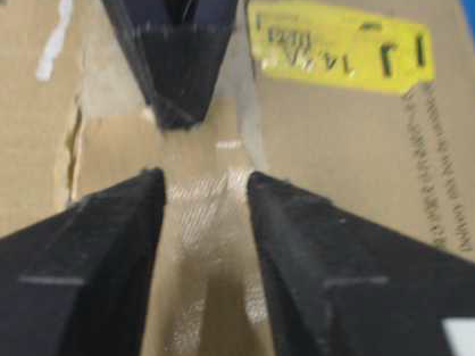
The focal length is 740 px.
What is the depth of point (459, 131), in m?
0.219
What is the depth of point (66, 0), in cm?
22.8
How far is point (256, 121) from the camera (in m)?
0.210
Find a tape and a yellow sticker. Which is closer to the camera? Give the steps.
Tape: at (202, 220), depth ≈ 18.8 cm
Yellow sticker: at (341, 46), depth ≈ 23.2 cm
Compare the depths: 18.8 < 23.2
Answer: tape
